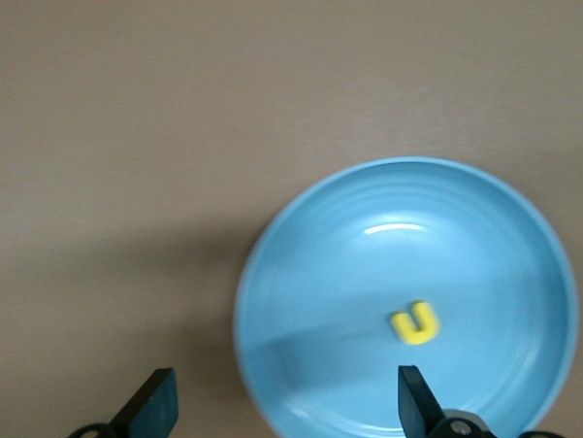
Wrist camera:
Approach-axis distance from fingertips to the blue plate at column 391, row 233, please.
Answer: Something like 74 mm.
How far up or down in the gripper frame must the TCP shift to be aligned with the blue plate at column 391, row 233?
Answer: Go 52 mm up.
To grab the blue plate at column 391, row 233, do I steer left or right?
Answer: It's right for the blue plate at column 391, row 233.
